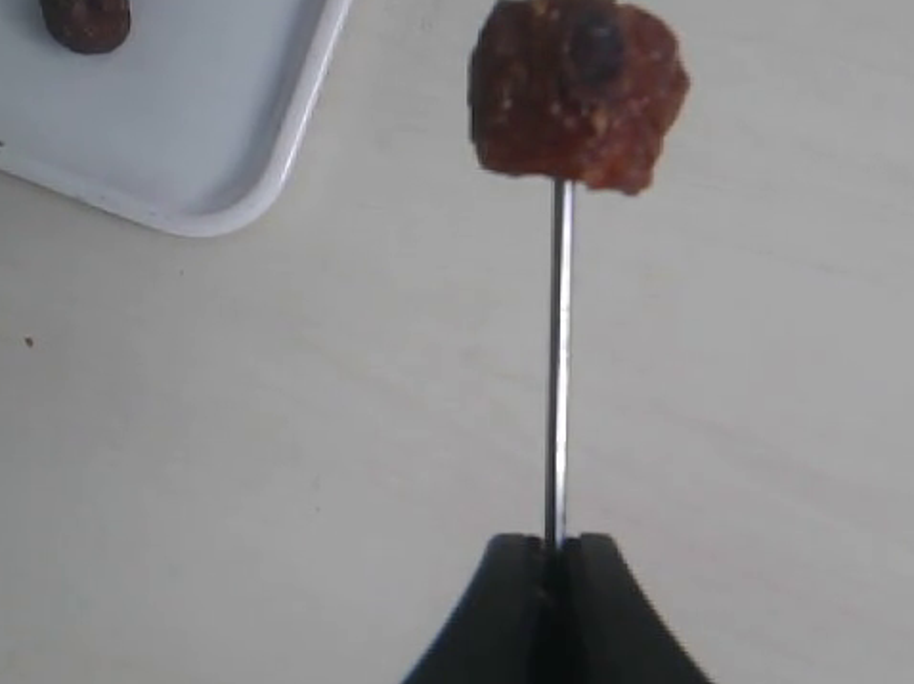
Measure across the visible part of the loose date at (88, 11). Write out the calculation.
Real span ≈ 2.6 cm
Edge pixels: (41, 11), (130, 11)
Span in pixels = 130 − 41 = 89 px
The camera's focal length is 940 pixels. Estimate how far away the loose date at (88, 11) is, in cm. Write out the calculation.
Depth = focal length × real span / span in pixels = 940 × 2.6 / 89 = 27.5 cm
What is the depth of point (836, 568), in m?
0.266
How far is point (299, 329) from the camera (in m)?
0.297
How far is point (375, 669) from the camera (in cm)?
29.0
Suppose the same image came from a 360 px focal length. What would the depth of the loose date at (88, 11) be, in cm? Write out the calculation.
Depth = focal length × real span / span in pixels = 360 × 2.6 / 89 = 10.5 cm
